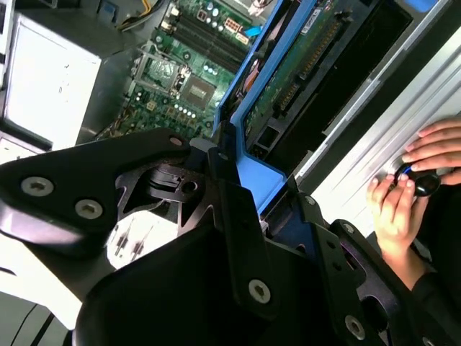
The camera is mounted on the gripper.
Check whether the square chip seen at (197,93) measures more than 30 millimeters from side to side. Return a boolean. true
